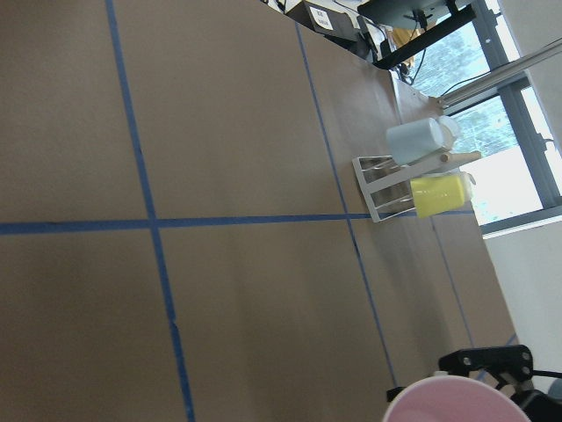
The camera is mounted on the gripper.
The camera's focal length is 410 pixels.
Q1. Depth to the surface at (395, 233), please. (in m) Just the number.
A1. 0.859

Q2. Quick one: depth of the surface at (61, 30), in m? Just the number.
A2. 0.417

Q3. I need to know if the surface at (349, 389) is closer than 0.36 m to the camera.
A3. no

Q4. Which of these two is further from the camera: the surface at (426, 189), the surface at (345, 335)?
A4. surface at (426, 189)

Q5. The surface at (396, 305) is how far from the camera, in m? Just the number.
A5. 0.769

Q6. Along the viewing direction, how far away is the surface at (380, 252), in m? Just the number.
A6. 0.784

